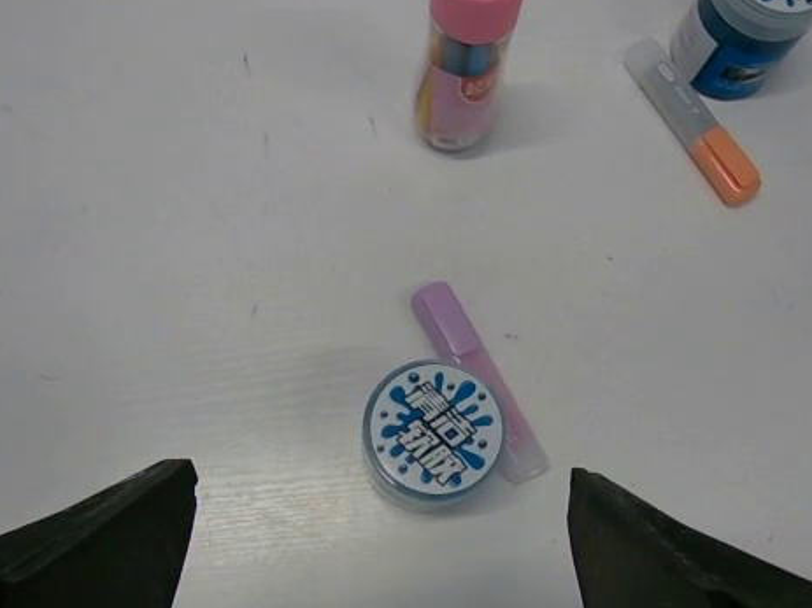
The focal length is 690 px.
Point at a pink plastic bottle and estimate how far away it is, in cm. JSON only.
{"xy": [472, 11], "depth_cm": 30.2}
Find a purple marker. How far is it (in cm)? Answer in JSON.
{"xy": [437, 309], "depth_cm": 37.2}
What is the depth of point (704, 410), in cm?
38.3
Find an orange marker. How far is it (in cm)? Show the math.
Location: (726, 165)
Edge pixels: (637, 44), (751, 199)
Size in pixels = sqrt((751 - 637)^2 + (199 - 44)^2) = 192 px
Physical size ≈ 12.2 cm
Distance from the camera = focal length * physical size / size in pixels = 690 * 12.2 / 192 = 43.8 cm
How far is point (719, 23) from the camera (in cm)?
38.3
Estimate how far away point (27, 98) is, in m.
0.40
